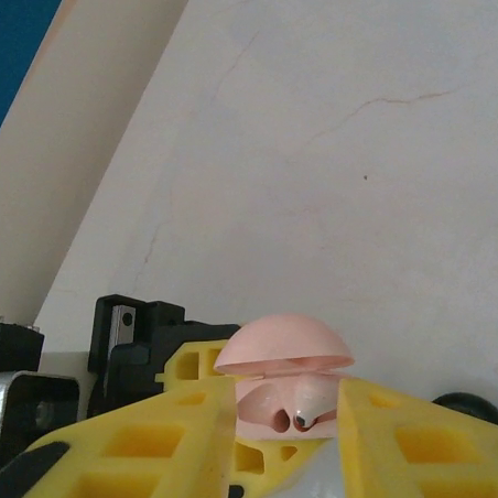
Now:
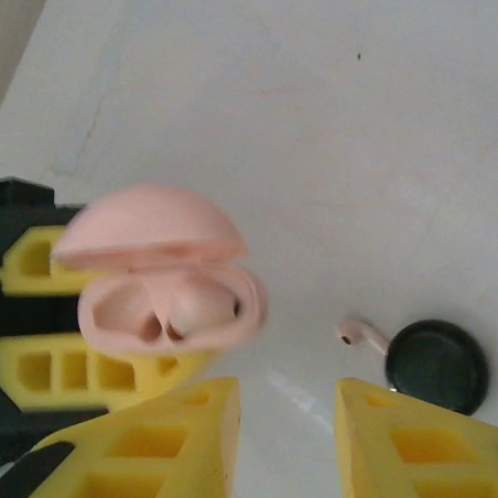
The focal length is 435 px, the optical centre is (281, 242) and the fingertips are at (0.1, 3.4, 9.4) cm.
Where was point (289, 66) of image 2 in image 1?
[310, 190]
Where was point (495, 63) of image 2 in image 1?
[474, 172]
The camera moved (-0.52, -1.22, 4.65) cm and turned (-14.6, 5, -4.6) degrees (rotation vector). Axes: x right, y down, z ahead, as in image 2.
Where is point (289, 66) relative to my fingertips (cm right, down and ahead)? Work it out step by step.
Same point in image 1: (310, 190)
Lens distortion: small
Without the rotation = (310, 190) rotated by (14.6, -5, 4.6) degrees = (281, 73)
Shift in x = 281 − 289 = -8 px, too small to triangulate
Estimated depth ≈ 30.0 cm
Right of the camera = (x − centre x) × depth ÷ focal length = (289 − 281) × 30.0 ÷ 435 = 0.6 cm
Down from the camera = (y − centre y) × depth ÷ focal length = (66 − 242) × 30.0 ÷ 435 = -12.1 cm
Offset = (right, down, depth) − fingertips = (0.6, -12.1, 30.0) − (0.1, 3.4, 9.4) = (0.5, -15.5, 20.6) cm
If I closed now, would that point be between the fingertips? no
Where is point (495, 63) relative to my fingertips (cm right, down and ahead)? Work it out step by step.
Same point in image 1: (474, 172)
Lens distortion: small
Without the rotation = (474, 172) rotated by (14.6, -5, 4.6) degrees = (452, 71)
Shift in x = 452 − 495 = -43 px
Pixels from centre = 452 − 281 = 171 px
Depth = (focal length × move right − pixels from centre × move ahead) ÷ shift = (435 × (-0.52) − 171 × 4.65) ÷ (-43) = (-226.2 − 795.15) ÷ (-43) = -1021.35 ÷ (-43) = 23.8 cm
Right of the camera ≈ 11.8 cm
Down from the camera ≈ -9.9 cm
Offset = (right, down, depth) − fingertips = (11.8, -9.9, 23.8) − (0.1, 3.4, 9.4) = (11.7, -13.3, 14.4) cm
If I closed now, would that point be between the fingertips? no
